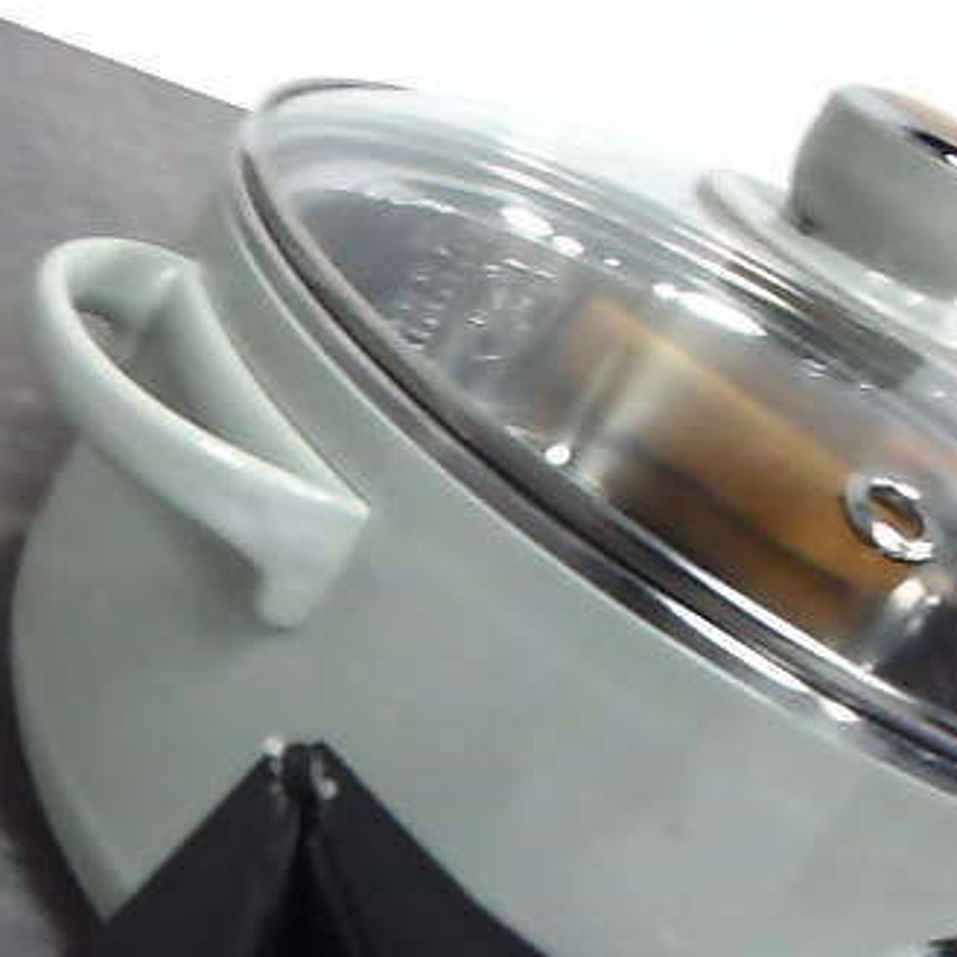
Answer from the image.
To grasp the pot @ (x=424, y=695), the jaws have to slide right.
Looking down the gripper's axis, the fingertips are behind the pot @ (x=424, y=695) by 0.057m.
